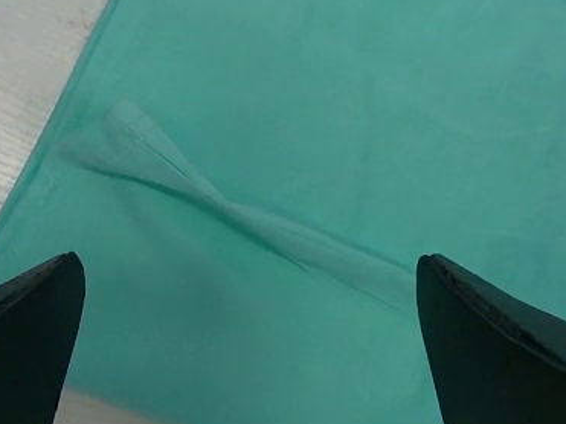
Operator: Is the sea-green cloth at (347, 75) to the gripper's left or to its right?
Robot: right
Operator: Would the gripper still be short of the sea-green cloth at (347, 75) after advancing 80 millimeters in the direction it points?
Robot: yes
